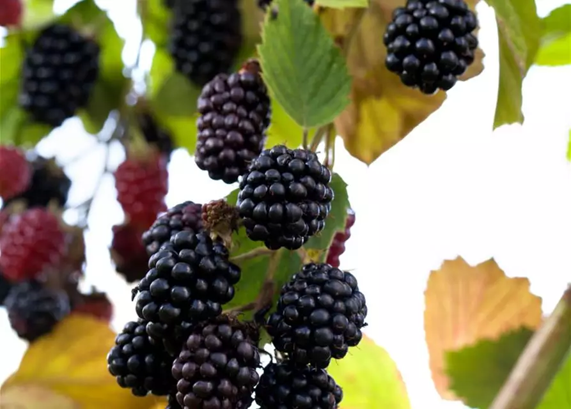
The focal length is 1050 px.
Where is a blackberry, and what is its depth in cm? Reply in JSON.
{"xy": [231, 123], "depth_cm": 24.3}
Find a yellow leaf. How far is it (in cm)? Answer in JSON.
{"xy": [473, 310], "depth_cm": 30.6}
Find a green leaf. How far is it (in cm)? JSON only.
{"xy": [282, 255], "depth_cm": 23.3}
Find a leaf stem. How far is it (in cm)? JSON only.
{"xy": [252, 254], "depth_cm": 22.7}
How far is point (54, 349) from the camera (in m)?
0.32
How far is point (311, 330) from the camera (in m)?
0.21
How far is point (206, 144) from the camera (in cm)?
24.2
